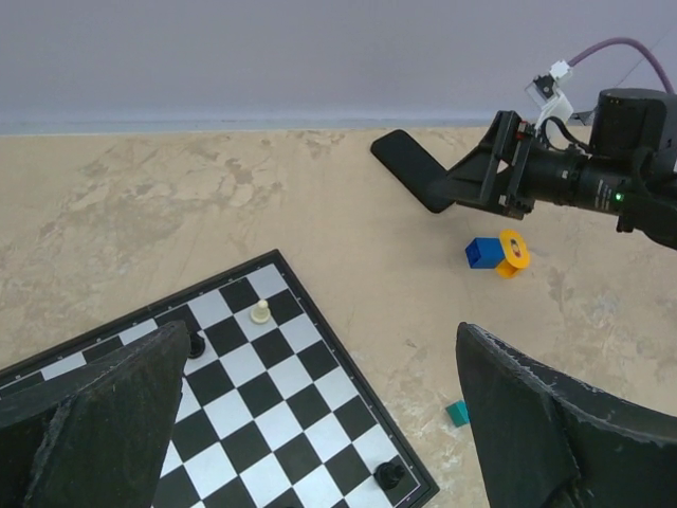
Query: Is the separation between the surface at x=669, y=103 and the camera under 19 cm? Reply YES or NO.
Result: NO
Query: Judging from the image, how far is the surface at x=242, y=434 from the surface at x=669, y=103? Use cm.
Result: ~48.5 cm
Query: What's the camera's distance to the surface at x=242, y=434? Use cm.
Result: ~43.1 cm
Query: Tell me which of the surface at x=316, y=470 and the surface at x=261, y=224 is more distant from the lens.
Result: the surface at x=261, y=224
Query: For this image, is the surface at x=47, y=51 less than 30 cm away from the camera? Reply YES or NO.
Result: NO
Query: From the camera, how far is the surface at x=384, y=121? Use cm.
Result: ~74.9 cm
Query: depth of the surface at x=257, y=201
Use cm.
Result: ~60.4 cm
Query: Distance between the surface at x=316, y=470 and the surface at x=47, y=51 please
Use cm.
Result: ~54.7 cm
